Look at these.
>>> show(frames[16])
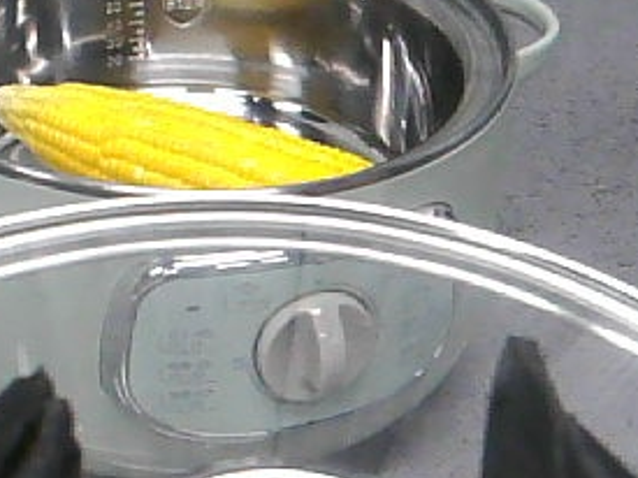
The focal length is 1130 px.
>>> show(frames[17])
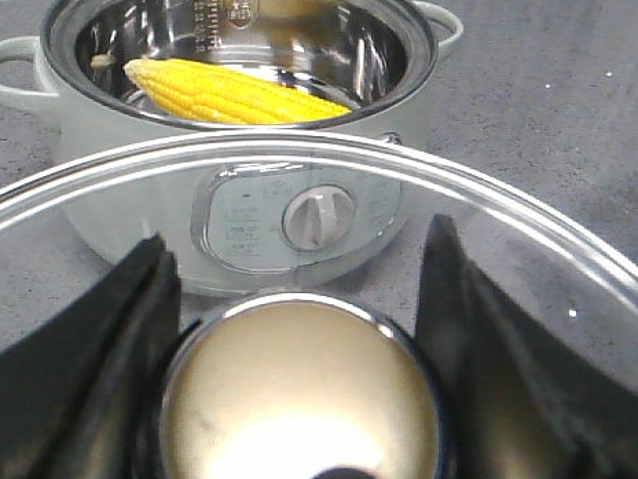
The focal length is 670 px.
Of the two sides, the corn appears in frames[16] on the left.
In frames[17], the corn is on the left.
